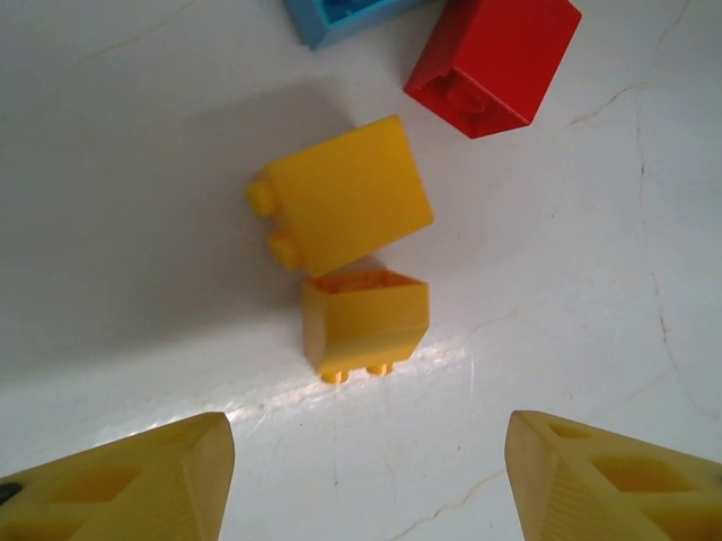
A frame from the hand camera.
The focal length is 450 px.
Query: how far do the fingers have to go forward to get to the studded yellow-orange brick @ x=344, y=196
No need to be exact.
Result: About 0.04m.
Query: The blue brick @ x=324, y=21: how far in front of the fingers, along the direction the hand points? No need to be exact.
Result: About 0.06m.
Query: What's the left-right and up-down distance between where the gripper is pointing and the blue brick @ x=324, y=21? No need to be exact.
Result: Left: 0.01m, up: 0.08m.
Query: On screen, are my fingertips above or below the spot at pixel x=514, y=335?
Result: Below.
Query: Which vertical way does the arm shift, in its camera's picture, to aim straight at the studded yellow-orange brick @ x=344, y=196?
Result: Up.
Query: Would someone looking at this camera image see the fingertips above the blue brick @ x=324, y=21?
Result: No.
